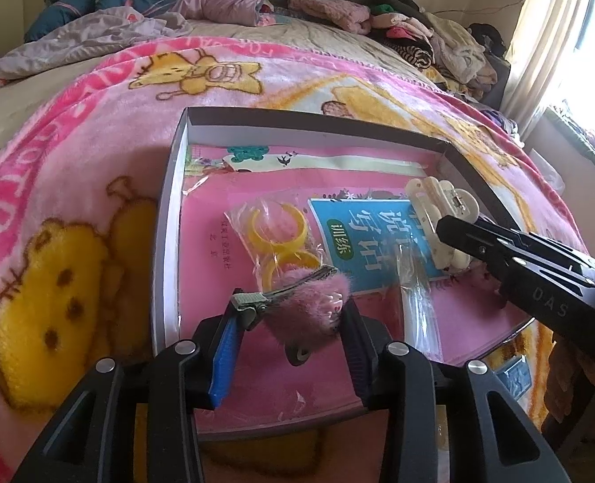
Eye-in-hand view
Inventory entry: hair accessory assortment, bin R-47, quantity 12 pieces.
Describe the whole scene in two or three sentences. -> A black gripper with two jaws holds a fuzzy pink clip over an open box with a pink interior. Inside the box are yellow rings in a clear plastic bag, a blue card with writing on it, a white plastic item and another clear wrapper. The box rests on a pink and yellow patterned blanket, with piles of fabric and a bright window behind it.
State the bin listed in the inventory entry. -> The bin listed is R-47.
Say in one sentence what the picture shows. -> A gripper holds a fuzzy pink clip above an open box of small items on a patterned blanket.
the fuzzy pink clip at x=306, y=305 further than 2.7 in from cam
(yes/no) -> Yes
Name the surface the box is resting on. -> A pink and yellow patterned blanket
